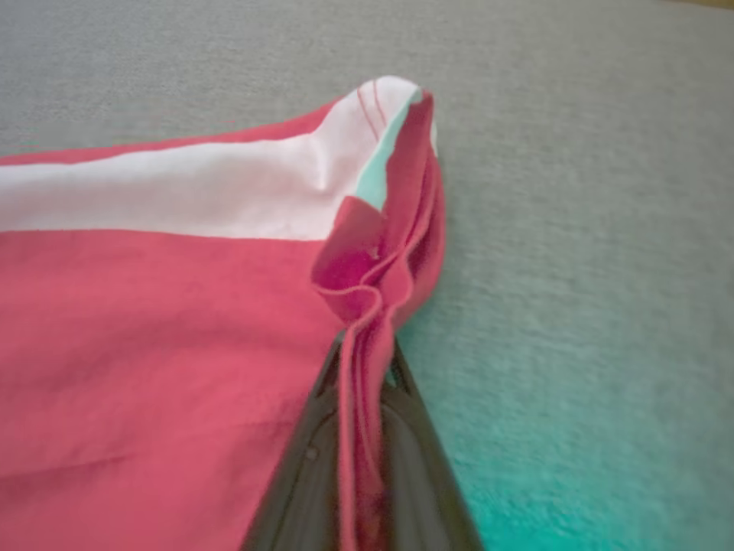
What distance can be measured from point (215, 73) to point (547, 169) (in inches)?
6.41

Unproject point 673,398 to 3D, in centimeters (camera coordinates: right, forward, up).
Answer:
(9.1, 11.3, -3.7)

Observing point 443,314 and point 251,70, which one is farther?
point 251,70

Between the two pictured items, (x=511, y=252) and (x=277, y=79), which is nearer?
(x=511, y=252)

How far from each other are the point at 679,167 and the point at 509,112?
0.229 feet

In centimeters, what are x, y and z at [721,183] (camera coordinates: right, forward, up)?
(13.8, 14.7, 3.6)

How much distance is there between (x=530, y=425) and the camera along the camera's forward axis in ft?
0.365

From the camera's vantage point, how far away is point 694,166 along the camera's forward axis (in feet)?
0.496

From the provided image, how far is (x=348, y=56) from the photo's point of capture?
0.180 metres

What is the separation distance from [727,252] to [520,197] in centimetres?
7.3

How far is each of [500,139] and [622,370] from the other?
0.098 metres

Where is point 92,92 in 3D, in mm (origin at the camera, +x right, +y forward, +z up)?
(-138, 185, 92)

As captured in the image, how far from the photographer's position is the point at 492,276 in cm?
13.2

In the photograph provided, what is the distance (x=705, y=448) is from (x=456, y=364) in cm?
7.3

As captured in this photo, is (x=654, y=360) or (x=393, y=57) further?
(x=393, y=57)

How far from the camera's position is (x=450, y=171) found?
0.502 ft

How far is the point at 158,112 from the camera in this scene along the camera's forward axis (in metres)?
0.176

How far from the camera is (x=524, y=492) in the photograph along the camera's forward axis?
0.105 meters

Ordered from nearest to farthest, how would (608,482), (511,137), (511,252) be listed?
(608,482), (511,252), (511,137)

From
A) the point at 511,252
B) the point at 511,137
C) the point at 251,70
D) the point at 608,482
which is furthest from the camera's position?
the point at 251,70

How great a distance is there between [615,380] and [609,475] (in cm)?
2.7

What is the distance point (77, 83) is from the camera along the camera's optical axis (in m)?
0.189

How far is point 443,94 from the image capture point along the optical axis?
172 millimetres
